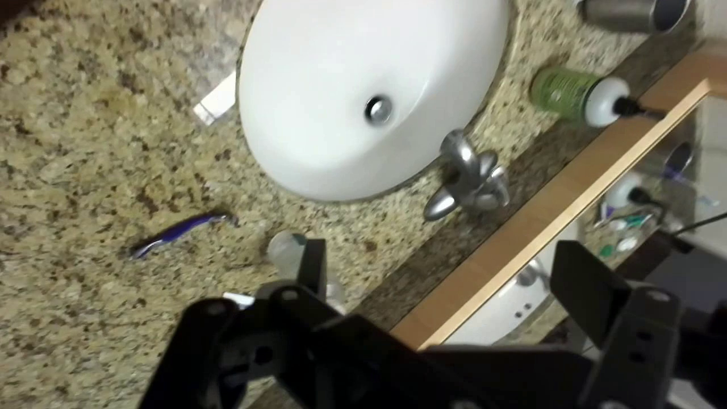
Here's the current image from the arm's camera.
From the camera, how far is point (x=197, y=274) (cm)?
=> Approx. 53.4 centimeters
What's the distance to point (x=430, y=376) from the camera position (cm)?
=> Approx. 7.6 centimeters
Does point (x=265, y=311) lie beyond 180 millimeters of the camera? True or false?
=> False
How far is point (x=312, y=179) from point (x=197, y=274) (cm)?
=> Approx. 19.1 centimeters
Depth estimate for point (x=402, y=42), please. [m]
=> Approx. 0.528 meters
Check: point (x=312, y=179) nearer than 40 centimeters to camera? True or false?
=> False
